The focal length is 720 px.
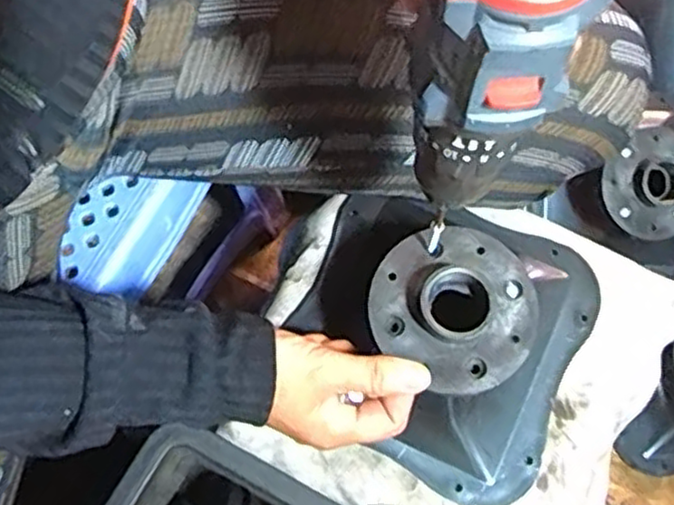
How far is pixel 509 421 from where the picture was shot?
454mm

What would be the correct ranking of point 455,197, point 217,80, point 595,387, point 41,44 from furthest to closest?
1. point 595,387
2. point 217,80
3. point 455,197
4. point 41,44

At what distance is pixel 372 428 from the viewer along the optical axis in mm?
405

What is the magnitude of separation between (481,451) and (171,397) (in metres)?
0.199

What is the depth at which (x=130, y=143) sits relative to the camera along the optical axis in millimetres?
452

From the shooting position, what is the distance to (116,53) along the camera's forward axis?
1.240 feet

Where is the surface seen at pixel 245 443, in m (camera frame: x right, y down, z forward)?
(-0.058, 0.120, 0.455)

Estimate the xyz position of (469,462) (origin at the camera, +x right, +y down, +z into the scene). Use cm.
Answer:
(8.3, 13.2, 44.9)

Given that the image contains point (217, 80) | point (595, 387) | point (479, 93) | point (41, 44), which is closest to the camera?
point (479, 93)

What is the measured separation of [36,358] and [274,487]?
18.5 cm

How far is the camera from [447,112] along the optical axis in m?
0.266

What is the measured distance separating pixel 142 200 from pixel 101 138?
0.089 meters

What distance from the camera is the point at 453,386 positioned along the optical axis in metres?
0.395

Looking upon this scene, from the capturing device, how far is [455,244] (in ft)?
1.367

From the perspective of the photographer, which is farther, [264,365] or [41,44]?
[264,365]

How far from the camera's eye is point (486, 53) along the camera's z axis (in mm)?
227

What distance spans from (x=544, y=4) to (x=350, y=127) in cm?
21.3

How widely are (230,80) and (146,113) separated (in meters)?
0.057

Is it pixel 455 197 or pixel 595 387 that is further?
pixel 595 387

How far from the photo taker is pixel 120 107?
0.433 meters

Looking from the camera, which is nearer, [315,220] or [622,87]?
[622,87]

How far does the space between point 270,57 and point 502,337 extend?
0.207m

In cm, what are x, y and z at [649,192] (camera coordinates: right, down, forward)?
(26.4, -5.1, 60.3)
